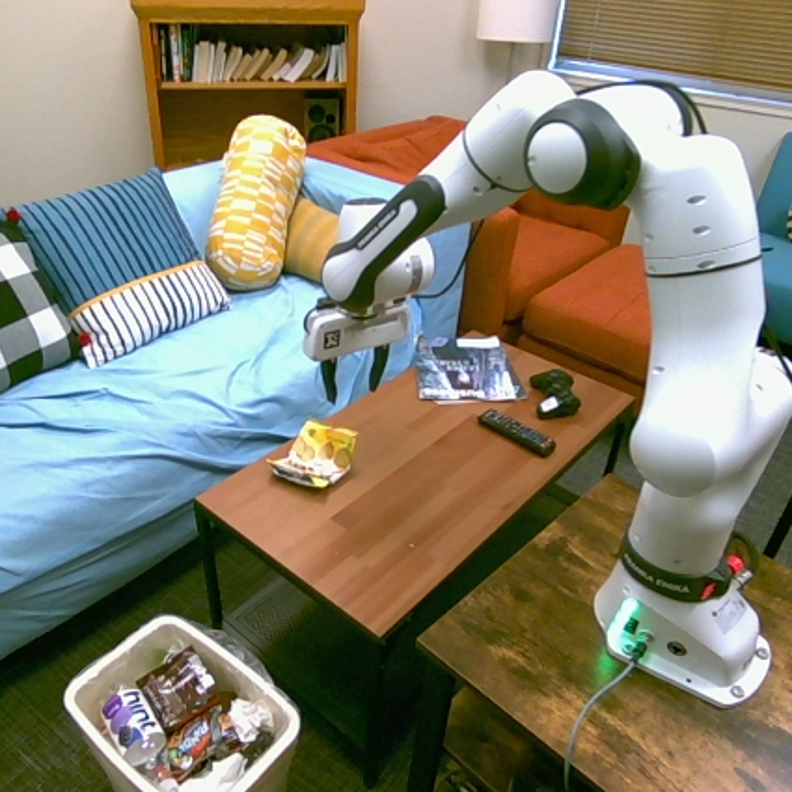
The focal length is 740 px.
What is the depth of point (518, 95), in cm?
80.9
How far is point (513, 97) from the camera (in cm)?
81.2
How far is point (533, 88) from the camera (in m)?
0.806
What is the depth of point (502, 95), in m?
0.825
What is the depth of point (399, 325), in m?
1.283
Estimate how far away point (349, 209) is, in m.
1.120
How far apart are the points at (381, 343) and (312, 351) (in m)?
0.146
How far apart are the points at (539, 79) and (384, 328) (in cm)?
52.6
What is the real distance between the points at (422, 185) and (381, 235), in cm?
9.0
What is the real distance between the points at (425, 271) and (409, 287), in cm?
3.6
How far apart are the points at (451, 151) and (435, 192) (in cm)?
5.2
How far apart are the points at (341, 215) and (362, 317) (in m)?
0.170
